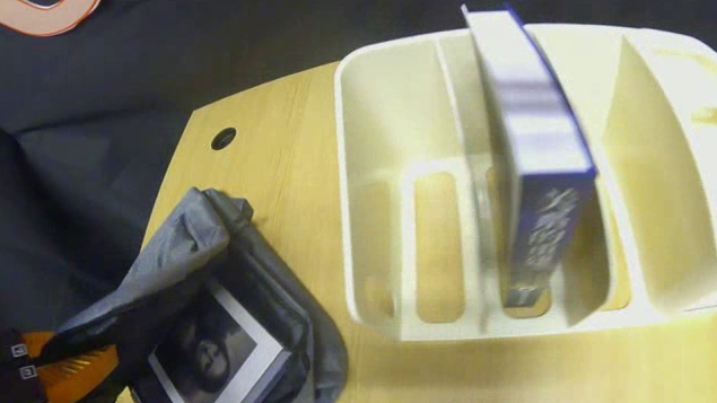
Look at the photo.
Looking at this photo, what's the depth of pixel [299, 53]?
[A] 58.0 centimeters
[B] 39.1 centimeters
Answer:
A
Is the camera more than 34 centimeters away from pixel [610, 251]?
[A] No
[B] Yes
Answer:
A
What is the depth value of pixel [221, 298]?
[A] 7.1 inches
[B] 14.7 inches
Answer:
B
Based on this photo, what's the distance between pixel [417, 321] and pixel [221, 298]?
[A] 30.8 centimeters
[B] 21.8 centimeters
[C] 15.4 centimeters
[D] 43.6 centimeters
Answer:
B
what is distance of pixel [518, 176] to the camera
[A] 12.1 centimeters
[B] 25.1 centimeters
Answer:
A
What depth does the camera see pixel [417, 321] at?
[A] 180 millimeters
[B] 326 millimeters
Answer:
B
